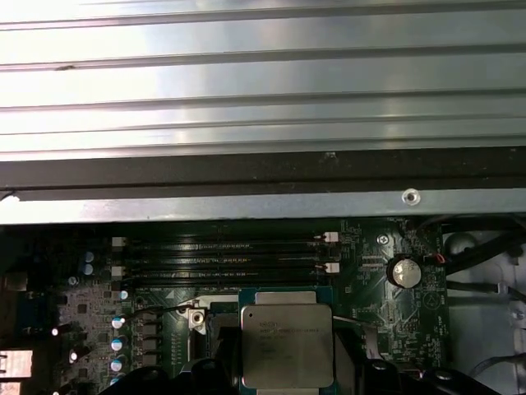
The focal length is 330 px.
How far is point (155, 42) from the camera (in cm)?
28.4
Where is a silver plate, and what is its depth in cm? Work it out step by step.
Position in the image: (288, 337)
Opposite edges: (243, 347), (332, 345)
Size in pixels = sqrt((332 - 243)^2 + (347 - 345)^2) = 89 px
Physical size ≈ 3.8 cm
Depth = focal length * physical size / size in pixels = 330 * 3.8 / 89 = 14.1 cm
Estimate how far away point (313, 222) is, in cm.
23.9
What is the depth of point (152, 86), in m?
0.281
